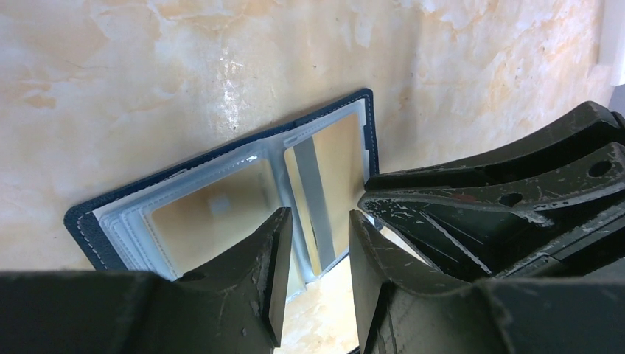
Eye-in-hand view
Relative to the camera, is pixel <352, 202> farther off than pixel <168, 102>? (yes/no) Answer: Yes.
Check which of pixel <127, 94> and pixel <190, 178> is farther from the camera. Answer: Pixel <190, 178>.
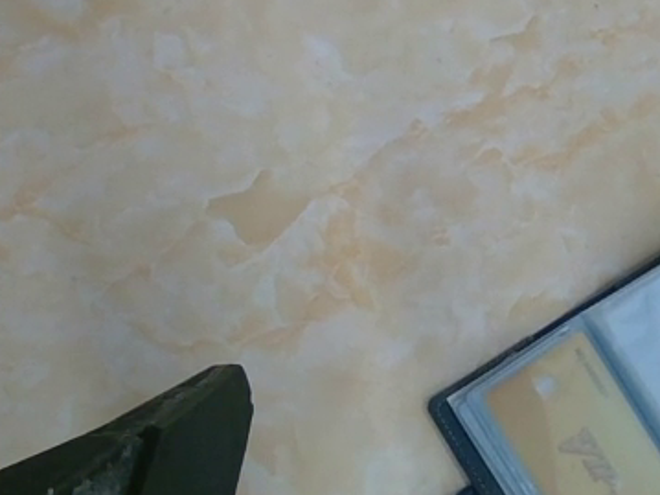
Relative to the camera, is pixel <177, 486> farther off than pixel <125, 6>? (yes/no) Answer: No.
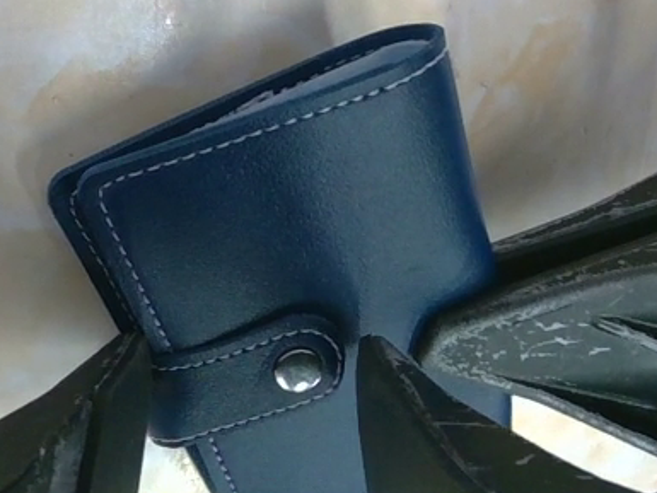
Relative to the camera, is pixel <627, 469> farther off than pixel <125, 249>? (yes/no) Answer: Yes.
